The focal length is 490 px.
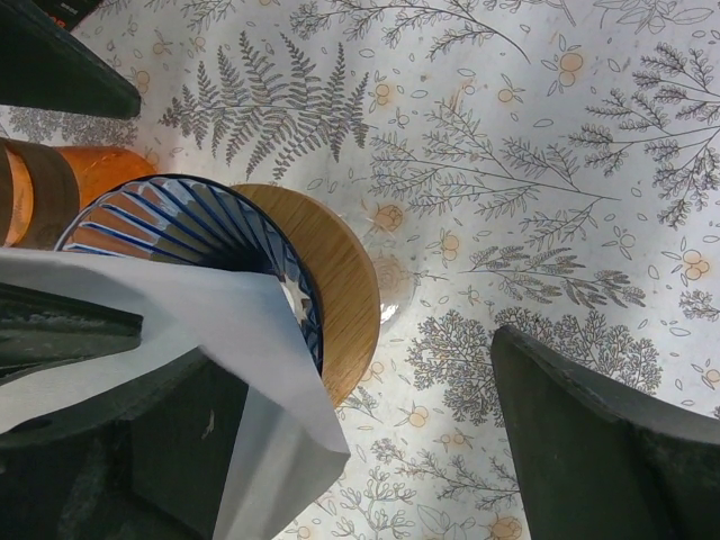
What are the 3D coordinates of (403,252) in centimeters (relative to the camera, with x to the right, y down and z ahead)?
(2.9, -1.2, 32.4)

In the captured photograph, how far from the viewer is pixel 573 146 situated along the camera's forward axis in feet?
0.965

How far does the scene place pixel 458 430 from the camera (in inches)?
12.67

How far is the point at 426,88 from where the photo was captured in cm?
31.4

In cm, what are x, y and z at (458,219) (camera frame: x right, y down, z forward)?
(6.4, -3.2, 31.4)

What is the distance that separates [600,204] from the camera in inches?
11.50

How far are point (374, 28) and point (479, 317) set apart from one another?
0.202m

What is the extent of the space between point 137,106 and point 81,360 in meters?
0.098

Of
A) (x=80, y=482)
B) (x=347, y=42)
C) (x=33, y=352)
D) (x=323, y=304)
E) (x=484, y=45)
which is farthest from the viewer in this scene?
(x=347, y=42)

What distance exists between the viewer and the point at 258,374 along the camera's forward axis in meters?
0.125

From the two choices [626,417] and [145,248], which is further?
[145,248]

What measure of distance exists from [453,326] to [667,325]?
0.421 ft

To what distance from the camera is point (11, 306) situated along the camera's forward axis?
0.115m

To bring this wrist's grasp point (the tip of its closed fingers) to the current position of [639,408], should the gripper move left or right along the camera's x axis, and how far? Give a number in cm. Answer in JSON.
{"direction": "right", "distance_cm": 4.4}

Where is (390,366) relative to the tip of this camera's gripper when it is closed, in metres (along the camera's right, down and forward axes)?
(0.018, 0.046, 0.182)

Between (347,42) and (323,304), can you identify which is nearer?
(323,304)

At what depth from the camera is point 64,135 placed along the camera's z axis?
0.384 meters

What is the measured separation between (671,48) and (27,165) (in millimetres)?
367

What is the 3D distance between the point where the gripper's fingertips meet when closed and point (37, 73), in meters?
0.141

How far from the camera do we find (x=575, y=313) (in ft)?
0.982

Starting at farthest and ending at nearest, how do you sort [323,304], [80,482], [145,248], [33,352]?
[323,304] → [145,248] → [33,352] → [80,482]

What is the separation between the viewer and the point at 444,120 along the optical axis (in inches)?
12.30

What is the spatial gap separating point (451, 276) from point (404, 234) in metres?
0.041

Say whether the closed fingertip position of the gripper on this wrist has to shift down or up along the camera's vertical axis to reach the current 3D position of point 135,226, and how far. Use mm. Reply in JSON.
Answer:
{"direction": "up", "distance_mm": 33}

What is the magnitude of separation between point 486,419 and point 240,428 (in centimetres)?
22.2

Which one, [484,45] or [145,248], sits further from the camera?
[484,45]

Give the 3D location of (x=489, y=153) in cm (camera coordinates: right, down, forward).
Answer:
(8.3, -7.4, 30.7)
